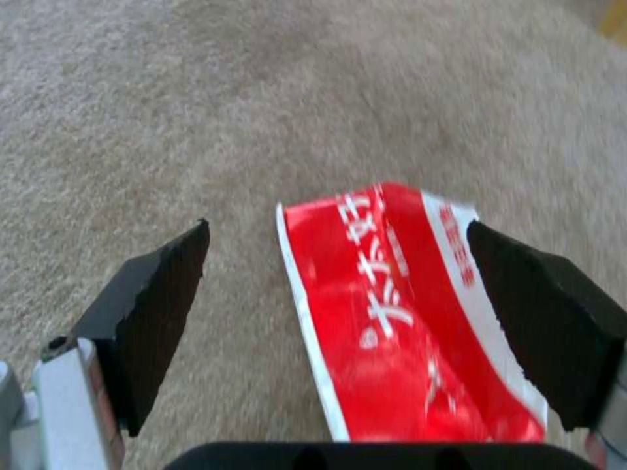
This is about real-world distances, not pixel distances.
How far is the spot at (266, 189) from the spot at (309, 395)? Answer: 118 millimetres
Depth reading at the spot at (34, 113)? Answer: 247 millimetres
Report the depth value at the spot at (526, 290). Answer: 94 millimetres
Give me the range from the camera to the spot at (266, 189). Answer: 244 millimetres
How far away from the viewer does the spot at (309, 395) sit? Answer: 183 millimetres
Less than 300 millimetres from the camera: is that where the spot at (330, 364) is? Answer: yes
